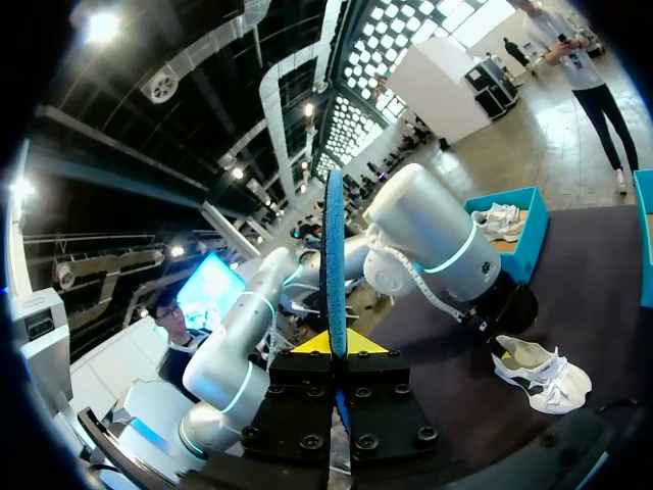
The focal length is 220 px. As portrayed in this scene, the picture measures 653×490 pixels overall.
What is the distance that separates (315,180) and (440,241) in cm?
799.4

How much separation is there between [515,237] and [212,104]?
575.7 centimetres

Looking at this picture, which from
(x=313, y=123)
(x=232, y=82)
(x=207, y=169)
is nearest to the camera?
(x=232, y=82)

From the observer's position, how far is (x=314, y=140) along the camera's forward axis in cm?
769.4

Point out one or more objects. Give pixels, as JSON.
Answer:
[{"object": "shoe", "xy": [540, 375]}, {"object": "insole", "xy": [335, 255]}]

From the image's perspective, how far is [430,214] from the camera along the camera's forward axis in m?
0.224

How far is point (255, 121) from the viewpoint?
520.8 cm

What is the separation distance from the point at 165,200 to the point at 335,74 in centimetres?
672.5

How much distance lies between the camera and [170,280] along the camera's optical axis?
5.558m

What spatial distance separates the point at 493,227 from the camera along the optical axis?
25.32 inches

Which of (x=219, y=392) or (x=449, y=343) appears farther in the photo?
(x=449, y=343)

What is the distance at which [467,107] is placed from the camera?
3873 mm

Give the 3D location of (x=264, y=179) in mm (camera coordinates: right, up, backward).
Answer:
(-2914, 2748, -7542)

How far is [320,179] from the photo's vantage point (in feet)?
25.322

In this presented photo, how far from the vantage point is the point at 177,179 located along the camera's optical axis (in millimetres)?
4409

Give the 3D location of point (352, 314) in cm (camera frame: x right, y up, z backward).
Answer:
(16.8, -93.0, -303.5)

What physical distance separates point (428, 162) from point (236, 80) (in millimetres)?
5795

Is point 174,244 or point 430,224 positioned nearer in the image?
point 430,224
